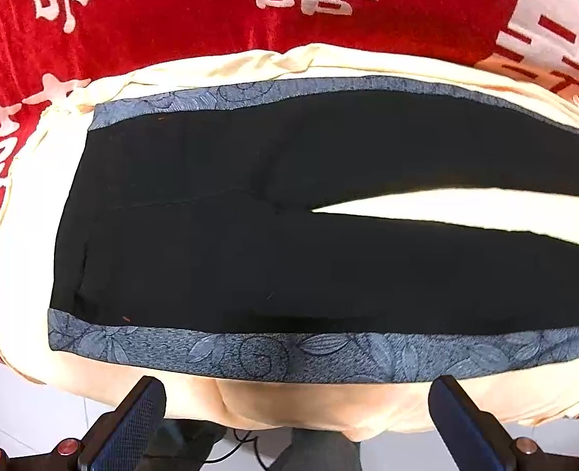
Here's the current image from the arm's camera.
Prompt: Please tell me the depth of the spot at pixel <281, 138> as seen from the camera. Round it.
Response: I'd estimate 0.37 m.

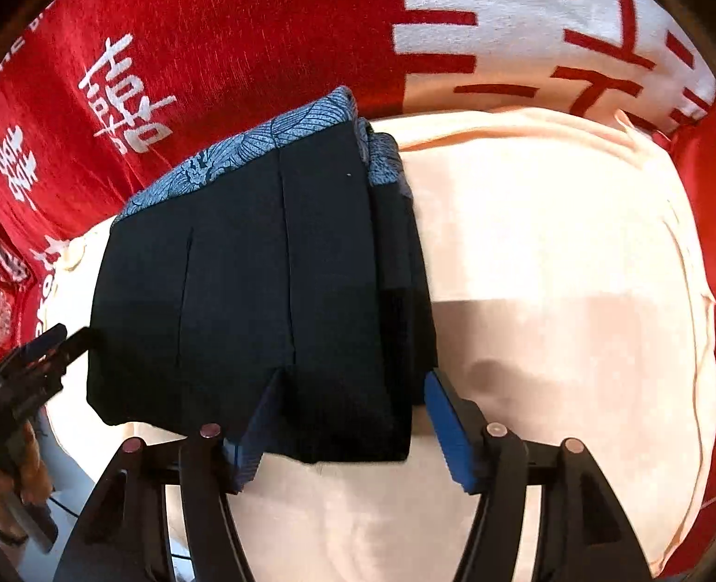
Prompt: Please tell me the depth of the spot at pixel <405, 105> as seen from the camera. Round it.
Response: I'd estimate 0.21 m.

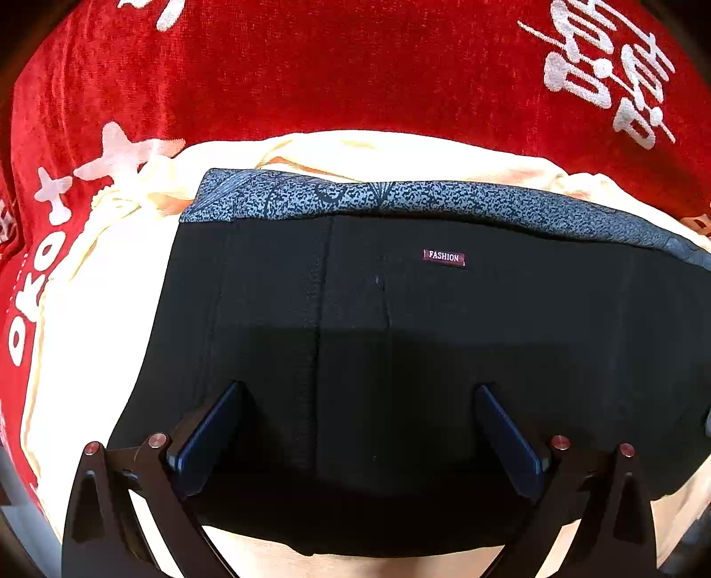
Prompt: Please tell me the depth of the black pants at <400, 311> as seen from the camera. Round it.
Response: I'd estimate 0.13 m.

